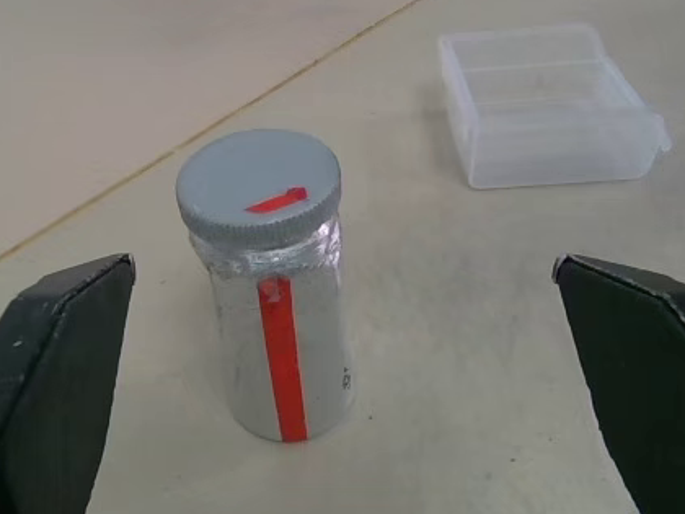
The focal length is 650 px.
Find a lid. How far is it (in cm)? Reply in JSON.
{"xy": [258, 188], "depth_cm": 18.7}
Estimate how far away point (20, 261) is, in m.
0.335
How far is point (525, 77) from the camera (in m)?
0.392
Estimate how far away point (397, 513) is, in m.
0.215
